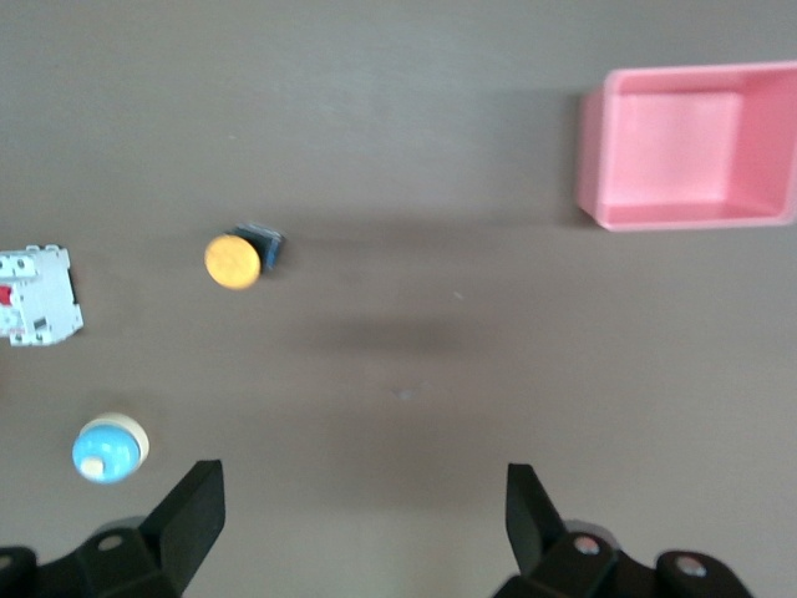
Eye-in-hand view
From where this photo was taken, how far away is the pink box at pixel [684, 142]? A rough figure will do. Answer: approximately 41 cm
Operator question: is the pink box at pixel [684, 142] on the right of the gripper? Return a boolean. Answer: true
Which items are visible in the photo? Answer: Pink container, yellow-capped object, blue and white object, pale device with a red part, black gripper fingers
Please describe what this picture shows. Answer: Viewed from above, a grey surface holds a pink container and several small objects, with two black gripper fingers visible at the bottom edge.
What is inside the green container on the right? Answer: The container is pink, and it appears empty.
